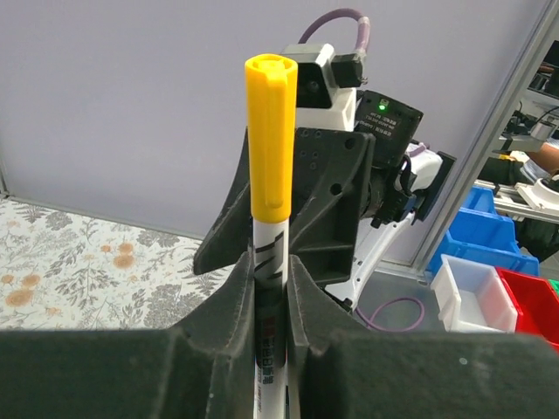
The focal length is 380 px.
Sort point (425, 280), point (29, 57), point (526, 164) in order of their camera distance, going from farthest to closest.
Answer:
point (526, 164)
point (425, 280)
point (29, 57)

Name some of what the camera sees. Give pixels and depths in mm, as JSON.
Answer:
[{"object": "label", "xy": [383, 122], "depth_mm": 323}, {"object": "white pen", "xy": [270, 263], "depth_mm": 105}, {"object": "yellow cap", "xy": [272, 131], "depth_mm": 84}]

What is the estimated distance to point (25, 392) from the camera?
31 millimetres

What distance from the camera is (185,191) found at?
0.87 metres

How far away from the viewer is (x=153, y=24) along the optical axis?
682 mm

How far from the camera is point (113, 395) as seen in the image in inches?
1.23

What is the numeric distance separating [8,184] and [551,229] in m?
1.77

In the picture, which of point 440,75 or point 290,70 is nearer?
point 290,70

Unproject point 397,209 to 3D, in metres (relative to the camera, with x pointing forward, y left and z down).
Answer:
(0.390, -0.123, 0.001)

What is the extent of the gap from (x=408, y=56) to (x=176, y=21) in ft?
1.37

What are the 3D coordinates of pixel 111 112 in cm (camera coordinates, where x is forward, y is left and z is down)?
(78.0, 35.0, -20.2)

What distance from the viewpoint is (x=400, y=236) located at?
2.807ft

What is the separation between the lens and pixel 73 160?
2.775 ft

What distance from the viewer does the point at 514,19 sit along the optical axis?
612 millimetres

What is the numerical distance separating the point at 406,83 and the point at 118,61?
1.791 feet

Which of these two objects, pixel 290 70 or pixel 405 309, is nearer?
pixel 290 70

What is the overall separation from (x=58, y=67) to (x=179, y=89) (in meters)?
0.24

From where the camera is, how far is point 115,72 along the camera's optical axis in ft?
2.41
